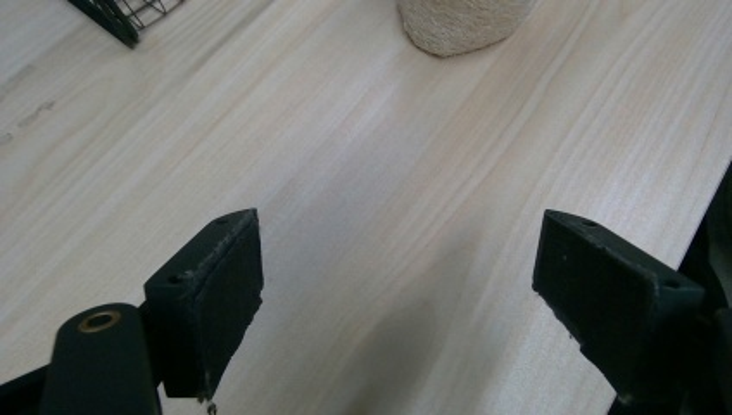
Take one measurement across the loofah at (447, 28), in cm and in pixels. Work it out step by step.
True span ≈ 4.9 cm
Edges: (404, 28), (515, 28)
Span in the image = 515 − 404 = 111 px
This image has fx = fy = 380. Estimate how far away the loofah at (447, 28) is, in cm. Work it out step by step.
Distance from the camera = focal length × true span / span in the image = 380 × 4.9 / 111 = 16.8 cm
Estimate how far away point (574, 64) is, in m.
0.173
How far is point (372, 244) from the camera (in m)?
0.148
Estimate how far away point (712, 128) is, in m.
0.159
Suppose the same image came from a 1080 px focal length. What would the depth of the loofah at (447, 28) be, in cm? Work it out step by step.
Distance from the camera = focal length × true span / span in the image = 1080 × 4.9 / 111 = 47.7 cm
